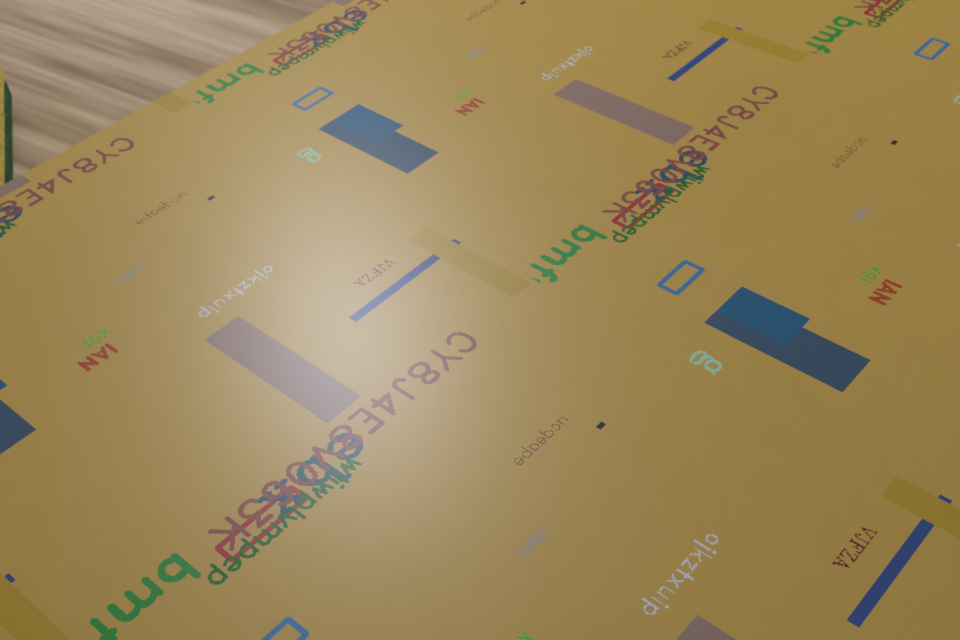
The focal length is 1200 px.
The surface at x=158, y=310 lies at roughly 19.6 centimeters from the camera.
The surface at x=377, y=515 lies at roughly 16.4 centimeters from the camera.
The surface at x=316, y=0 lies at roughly 38.1 centimeters from the camera.
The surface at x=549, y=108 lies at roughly 23.3 centimeters from the camera.
